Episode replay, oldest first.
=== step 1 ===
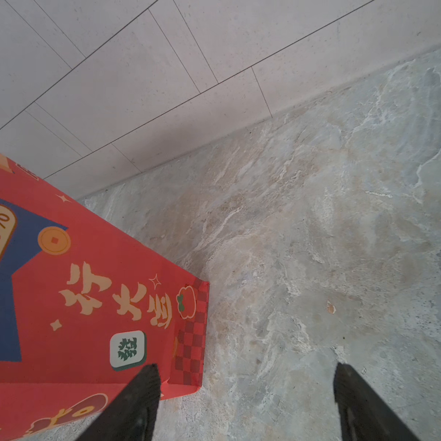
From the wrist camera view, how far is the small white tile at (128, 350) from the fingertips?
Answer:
146 mm.
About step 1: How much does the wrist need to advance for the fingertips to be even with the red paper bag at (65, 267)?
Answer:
89 mm.
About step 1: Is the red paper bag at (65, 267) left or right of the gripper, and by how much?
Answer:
Left: 127 mm.
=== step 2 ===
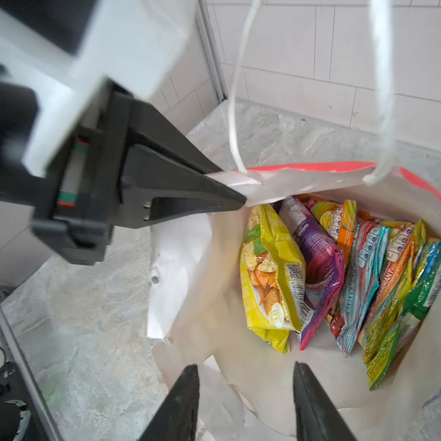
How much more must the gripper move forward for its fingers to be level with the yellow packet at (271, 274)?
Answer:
134 mm.
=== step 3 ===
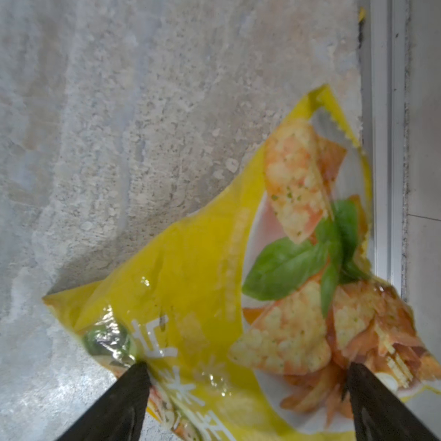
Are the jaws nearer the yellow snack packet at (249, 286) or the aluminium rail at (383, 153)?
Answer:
The yellow snack packet.
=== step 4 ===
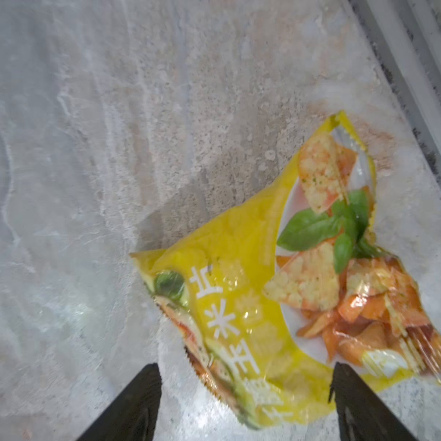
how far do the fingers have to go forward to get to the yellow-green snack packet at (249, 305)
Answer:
21 mm.
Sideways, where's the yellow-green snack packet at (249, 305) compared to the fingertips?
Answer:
Right: 3 mm.
